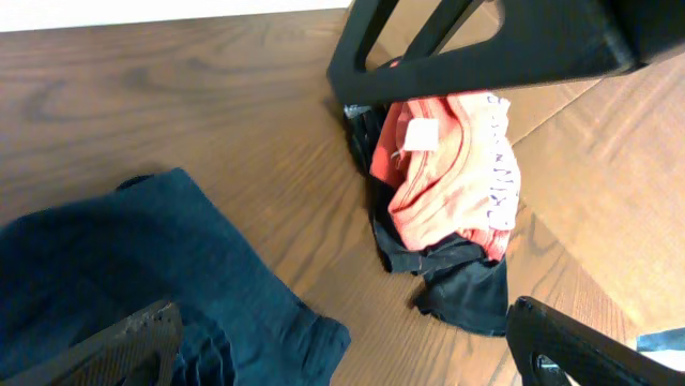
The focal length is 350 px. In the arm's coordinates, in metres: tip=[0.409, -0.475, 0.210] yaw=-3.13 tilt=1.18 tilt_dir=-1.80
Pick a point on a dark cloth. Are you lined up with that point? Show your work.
Dark cloth: pixel (134, 247)
Going straight down, the gripper lands: below the image
Error right in the image ≈ -0.065 m
Error up in the image ≈ 0.087 m
Image right, in the arm's axes = (cos(yaw), sin(yaw)) = (cos(-3.13), sin(-3.13)) = (-1.000, -0.012)
Image up, in the arm's axes = (-sin(yaw), cos(yaw)) = (0.012, -1.000)
Move = error right * image right + error up * image up = -0.065 * (-1.000, -0.012) + 0.087 * (0.012, -1.000) = (0.066, -0.086) m
Target = tip + move = (0.409, -0.475) + (0.066, -0.086) = (0.475, -0.561) m
Length of the move = sqrt(0.066^2 + (-0.086)^2) = 0.108 m
Lined up (within 0.02 m)? 0.108 >= 0.02, so no
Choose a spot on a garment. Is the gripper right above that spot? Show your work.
Garment: pixel (455, 182)
Going straight down, the gripper lands: below the image
Error right in the image ≈ 0.223 m
Error up in the image ≈ 0.227 m
Image right, in the arm's axes = (cos(yaw), sin(yaw)) = (cos(-3.13), sin(-3.13)) = (-1.000, -0.012)
Image up, in the arm's axes = (-sin(yaw), cos(yaw)) = (0.012, -1.000)
Move = error right * image right + error up * image up = 0.223 * (-1.000, -0.012) + 0.227 * (0.012, -1.000) = (-0.220, -0.230) m
Target = tip + move = (0.409, -0.475) + (-0.220, -0.230) = (0.189, -0.705) m
Length of the move = sqrt((-0.220)^2 + (-0.230)^2) = 0.318 m
Lined up (within 0.02 m)? 0.318 >= 0.02, so no
